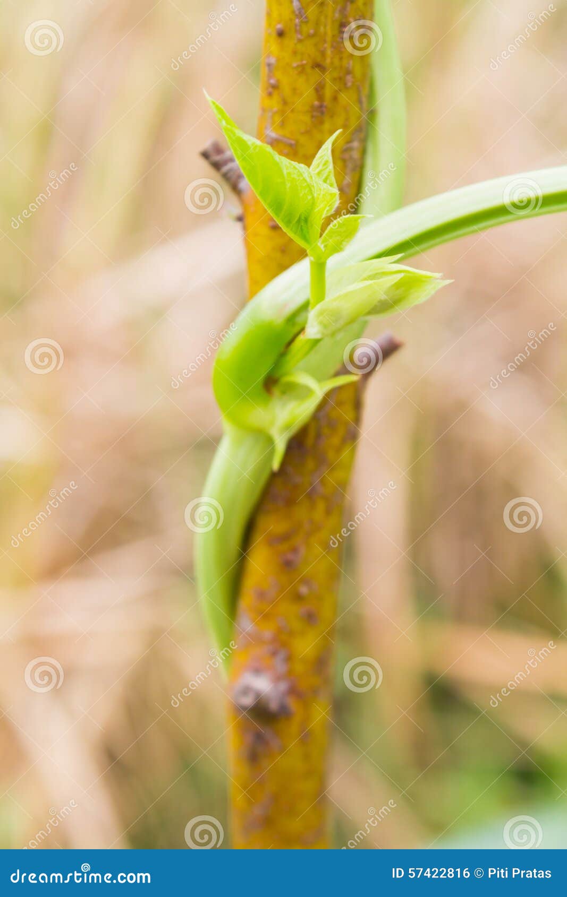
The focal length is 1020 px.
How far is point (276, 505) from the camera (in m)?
0.13
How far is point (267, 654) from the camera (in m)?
0.13
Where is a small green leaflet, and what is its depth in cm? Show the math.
Position in the image: (285, 181)
Edges: (208, 97), (322, 219)
Apparent size = √((322 − 208)² + (219 − 97)²) = 167 px
Real size ≈ 1.6 cm
Distance from the camera = focal length × real size ÷ apparent size = 1020 × 1.6 ÷ 167 = 9.8 cm
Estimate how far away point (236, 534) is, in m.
0.13
